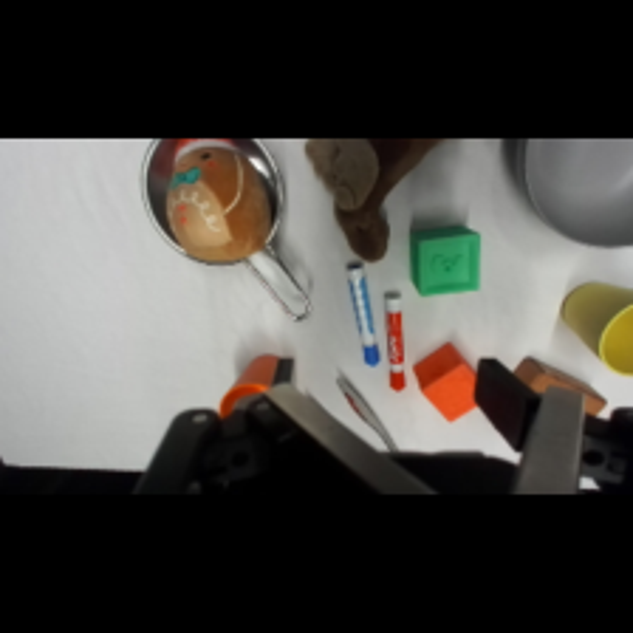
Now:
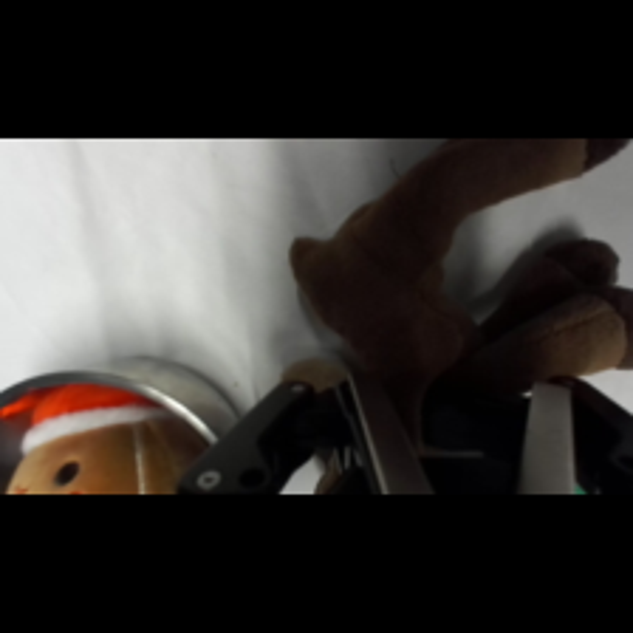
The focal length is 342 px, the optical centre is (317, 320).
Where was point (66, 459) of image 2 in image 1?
[204, 152]
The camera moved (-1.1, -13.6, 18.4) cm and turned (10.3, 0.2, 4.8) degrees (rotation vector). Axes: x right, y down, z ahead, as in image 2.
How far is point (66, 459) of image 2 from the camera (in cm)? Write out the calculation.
Match in image 1: (204, 152)
Lens distortion: small
Without the rotation = (204, 152) rotated by (-10.3, -0.2, -4.8) degrees = (200, 232)
Parallax in y = 232 - 459 = -227 px
Pixels from centre = 232 - 320 = -88 px
Depth = (focal length × move down - pixels from centre × move ahead) / parallax = (342 × (-13.6) - (-88) × 18.4) / (-227) = (-4651.2 - (-1619.2)) / (-227) = -3032 / (-227) = 13.4 cm
